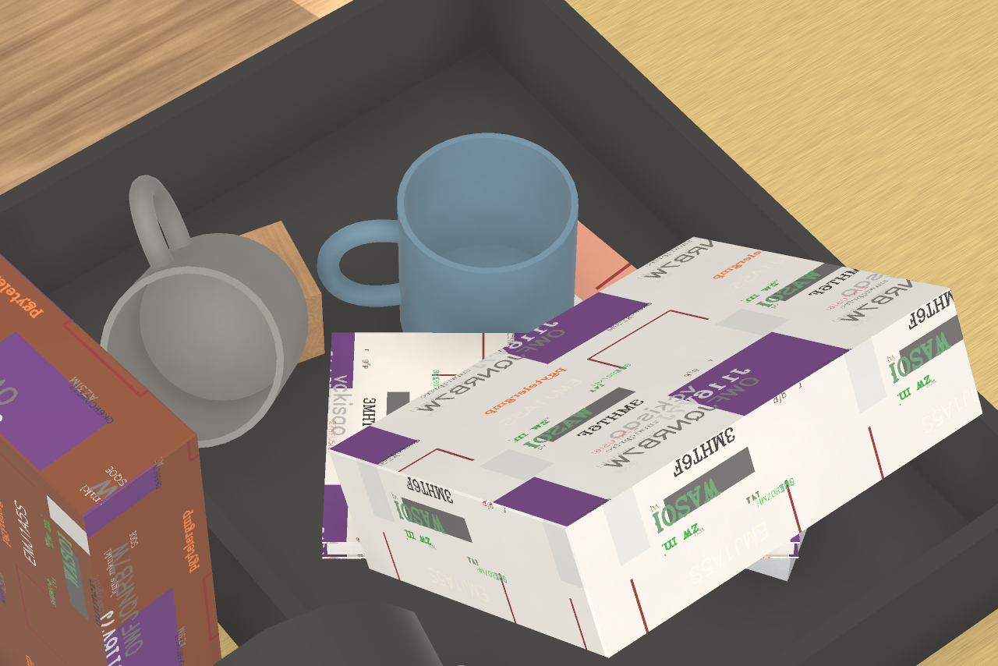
### Estimate the distance from the camera to the box at <657, 438>.
A: 1.26 meters
B: 0.45 meters
C: 0.75 meters
A: 1.26 meters

### Depth of the mug at <472, 225> from the viewer?
A: 6.86 meters
B: 1.54 meters
C: 3.25 meters
D: 0.73 meters
B: 1.54 meters

### Depth estimate for the surface at <90, 137>, please.
A: 2.38 meters
B: 1.44 meters
A: 2.38 meters

### How far does the mug at <472, 225> sit from the box at <657, 438>?
A: 0.59 meters
B: 1.18 meters
C: 0.30 meters
C: 0.30 meters

